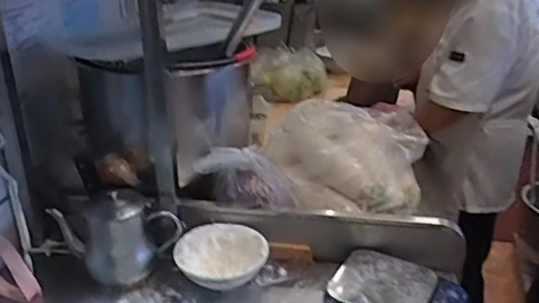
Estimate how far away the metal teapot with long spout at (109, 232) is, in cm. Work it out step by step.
Edges: (59, 227), (183, 227)
Real size ≈ 21.3 cm
Size in the image = 183 - 59 = 124 px
Focal length ≈ 550 px
Distance = focal length * real size / size in the image = 550 * 21.3 / 124 = 94.5 cm
